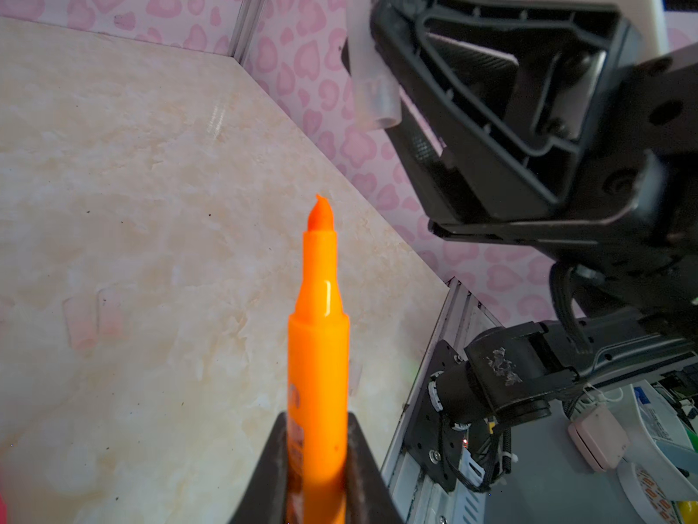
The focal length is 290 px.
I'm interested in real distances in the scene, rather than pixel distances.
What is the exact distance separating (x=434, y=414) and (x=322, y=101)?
62.8 centimetres

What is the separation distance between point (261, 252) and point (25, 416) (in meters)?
0.256

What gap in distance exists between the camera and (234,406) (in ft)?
0.835

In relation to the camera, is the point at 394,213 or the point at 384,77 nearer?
the point at 384,77

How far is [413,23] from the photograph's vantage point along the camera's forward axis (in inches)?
3.50

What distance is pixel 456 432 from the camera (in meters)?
0.390

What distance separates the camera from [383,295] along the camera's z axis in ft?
1.599

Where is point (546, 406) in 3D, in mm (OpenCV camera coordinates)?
(188, 131, 309)

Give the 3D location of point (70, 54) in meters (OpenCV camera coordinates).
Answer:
(-0.393, -0.274, 0.368)

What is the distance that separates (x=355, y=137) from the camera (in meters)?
0.678

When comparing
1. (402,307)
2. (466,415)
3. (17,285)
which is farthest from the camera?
(402,307)

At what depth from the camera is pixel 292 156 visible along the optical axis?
22.35 inches

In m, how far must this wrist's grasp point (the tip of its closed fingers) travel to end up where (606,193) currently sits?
0.110

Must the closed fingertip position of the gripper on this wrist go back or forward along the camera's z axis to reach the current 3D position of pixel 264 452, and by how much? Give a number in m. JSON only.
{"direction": "back", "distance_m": 0.029}

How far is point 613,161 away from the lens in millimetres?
95

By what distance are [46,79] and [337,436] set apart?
1.699 ft

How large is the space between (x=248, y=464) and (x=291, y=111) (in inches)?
27.66

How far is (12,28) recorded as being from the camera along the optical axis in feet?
1.093

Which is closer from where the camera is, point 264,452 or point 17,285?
point 264,452

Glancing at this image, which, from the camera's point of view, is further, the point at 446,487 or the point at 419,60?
the point at 446,487

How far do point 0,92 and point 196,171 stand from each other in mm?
209

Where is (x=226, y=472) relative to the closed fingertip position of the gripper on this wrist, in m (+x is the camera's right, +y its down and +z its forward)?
(-0.086, 0.107, 0.131)

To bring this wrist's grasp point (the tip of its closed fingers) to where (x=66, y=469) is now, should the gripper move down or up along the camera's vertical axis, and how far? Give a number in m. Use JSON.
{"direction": "down", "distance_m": 0.076}

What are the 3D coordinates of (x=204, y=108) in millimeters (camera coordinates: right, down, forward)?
(-254, -250, 486)

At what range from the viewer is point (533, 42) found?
0.344 feet

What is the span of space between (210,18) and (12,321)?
2.210ft

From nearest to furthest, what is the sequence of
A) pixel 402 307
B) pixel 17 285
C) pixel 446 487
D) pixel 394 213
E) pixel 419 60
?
pixel 419 60
pixel 17 285
pixel 446 487
pixel 402 307
pixel 394 213
